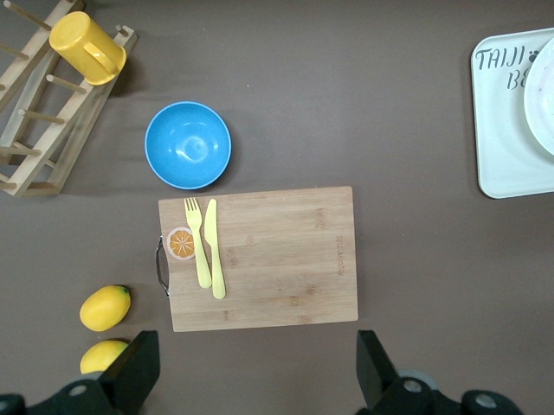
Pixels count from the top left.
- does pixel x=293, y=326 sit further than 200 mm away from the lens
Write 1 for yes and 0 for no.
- 1
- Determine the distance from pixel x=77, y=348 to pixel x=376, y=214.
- 593 mm
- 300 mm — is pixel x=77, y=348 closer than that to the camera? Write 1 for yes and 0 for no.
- 0
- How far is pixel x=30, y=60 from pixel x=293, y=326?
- 606 mm
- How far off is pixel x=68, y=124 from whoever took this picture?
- 506 mm
